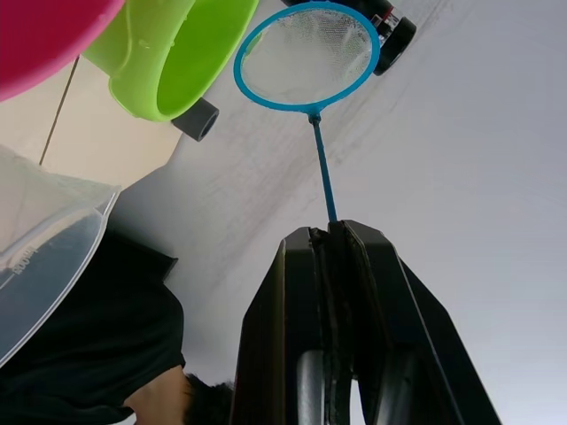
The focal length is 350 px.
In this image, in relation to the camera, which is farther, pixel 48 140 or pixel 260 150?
pixel 260 150

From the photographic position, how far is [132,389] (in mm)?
749

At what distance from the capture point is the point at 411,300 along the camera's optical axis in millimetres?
62

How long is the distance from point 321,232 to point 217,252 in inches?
30.54

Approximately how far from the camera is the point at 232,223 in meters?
0.79

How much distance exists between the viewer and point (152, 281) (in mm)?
830

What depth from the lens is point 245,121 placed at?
0.67m

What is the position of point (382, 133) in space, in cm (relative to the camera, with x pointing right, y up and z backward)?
(17.7, 13.7, -62.1)

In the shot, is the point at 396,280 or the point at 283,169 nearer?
the point at 396,280

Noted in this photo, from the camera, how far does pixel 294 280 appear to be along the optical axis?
0.212ft

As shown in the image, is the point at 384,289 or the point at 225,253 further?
the point at 225,253

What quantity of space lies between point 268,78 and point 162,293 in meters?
0.74

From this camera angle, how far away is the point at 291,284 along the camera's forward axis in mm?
64

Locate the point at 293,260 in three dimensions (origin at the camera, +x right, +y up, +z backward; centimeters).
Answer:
(0.2, -1.0, -6.9)

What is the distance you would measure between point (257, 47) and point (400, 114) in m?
0.48

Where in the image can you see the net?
(307, 54)

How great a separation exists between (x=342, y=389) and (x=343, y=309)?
1.5cm

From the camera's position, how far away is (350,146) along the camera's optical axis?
0.63 m
